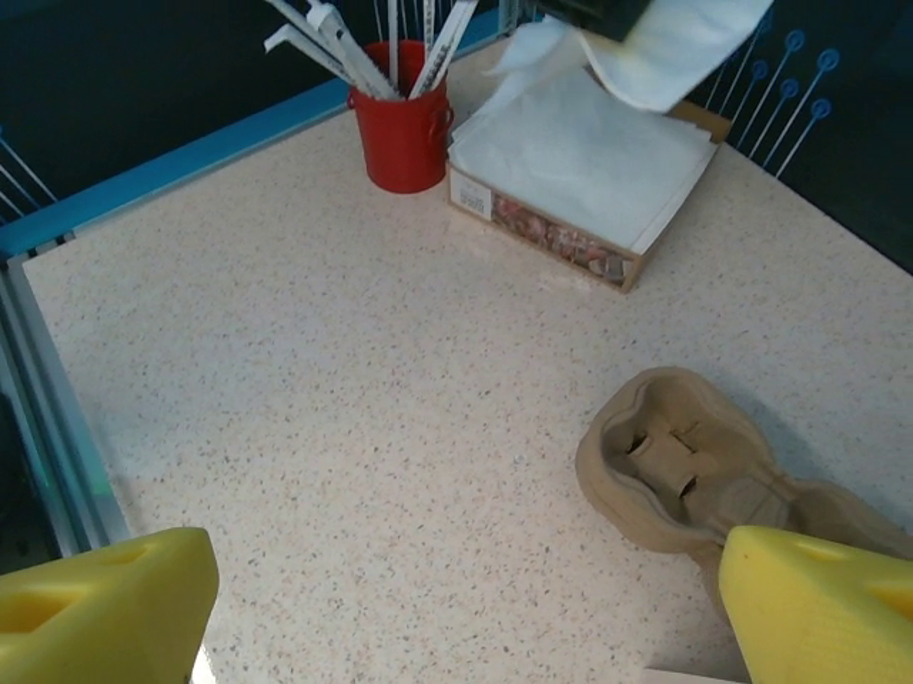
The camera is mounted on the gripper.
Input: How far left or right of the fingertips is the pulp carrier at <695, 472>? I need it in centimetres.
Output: 16.3 cm to the right.
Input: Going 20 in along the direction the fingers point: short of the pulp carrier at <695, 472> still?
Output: no
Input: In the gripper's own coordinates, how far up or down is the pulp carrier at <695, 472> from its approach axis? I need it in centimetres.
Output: 17.9 cm down.
